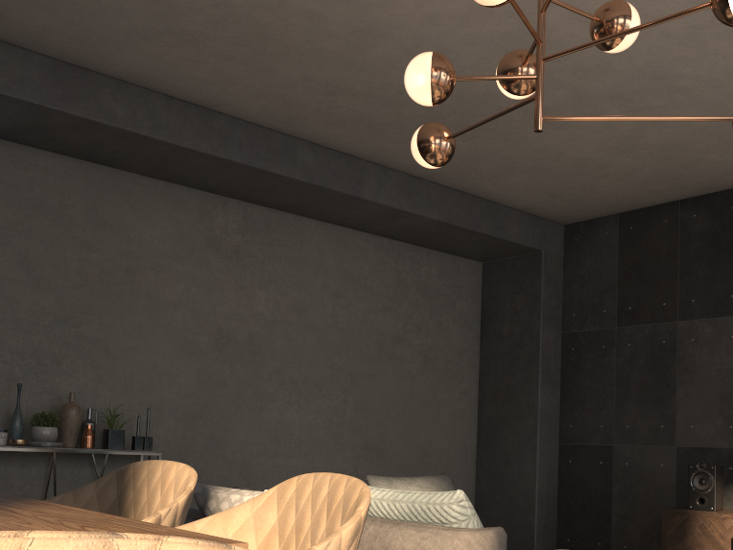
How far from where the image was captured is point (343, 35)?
4.68m

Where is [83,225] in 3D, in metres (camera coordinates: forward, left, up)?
(5.82, 1.90, 0.33)

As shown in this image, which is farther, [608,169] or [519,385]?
[519,385]

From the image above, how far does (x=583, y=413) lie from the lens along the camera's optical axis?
744cm

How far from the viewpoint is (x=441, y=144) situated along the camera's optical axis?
3619 millimetres

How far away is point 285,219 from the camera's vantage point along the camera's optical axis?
6.89 metres

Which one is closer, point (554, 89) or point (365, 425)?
point (554, 89)

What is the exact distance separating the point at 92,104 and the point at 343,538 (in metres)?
4.47

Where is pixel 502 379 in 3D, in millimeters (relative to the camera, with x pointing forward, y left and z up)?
(7861, -1271, -975)

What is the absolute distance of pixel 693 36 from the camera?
452 cm

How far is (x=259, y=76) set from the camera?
5207mm

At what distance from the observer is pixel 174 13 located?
179 inches

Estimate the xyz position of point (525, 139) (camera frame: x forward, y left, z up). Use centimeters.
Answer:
(599, -109, 92)

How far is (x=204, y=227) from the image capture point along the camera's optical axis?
641cm

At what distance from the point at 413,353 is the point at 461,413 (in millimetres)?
812

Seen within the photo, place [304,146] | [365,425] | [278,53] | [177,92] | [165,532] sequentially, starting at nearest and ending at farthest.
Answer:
[165,532] → [278,53] → [177,92] → [304,146] → [365,425]

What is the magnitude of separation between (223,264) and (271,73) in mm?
1781

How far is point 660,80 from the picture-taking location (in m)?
5.01

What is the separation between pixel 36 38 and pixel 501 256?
4.57 metres

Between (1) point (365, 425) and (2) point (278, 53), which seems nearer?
(2) point (278, 53)

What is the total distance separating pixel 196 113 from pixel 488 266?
359 centimetres

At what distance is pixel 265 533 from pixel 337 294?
555cm

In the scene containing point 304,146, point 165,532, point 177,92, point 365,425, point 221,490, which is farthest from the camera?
point 365,425
